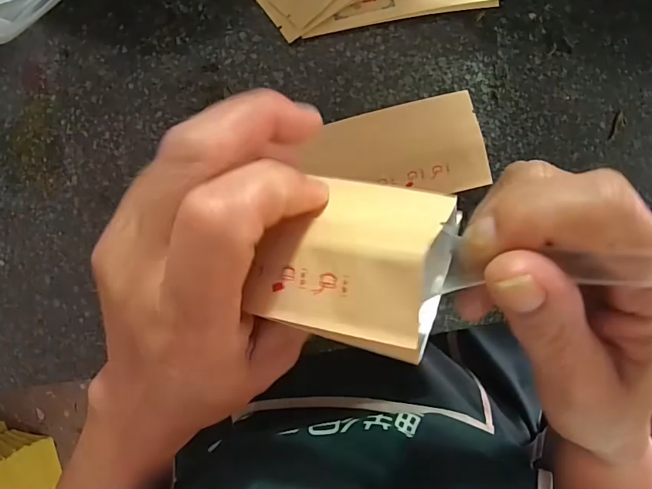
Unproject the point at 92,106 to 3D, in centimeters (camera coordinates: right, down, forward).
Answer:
(-13.1, -8.5, 24.3)

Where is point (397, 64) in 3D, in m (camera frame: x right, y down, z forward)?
(0.040, -0.097, 0.240)

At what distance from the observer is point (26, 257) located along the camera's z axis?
25.9 cm

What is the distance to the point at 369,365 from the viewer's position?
33.1 cm

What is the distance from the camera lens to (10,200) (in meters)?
0.252

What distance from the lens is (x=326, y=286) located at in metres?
0.135

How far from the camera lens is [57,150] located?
0.247 metres

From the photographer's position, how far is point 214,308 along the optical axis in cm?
12.6

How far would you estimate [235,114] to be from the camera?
13.3 cm

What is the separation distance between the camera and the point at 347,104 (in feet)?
0.803

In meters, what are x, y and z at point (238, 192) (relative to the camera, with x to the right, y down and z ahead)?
(-0.022, -0.013, 0.119)

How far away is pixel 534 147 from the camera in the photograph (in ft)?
0.810
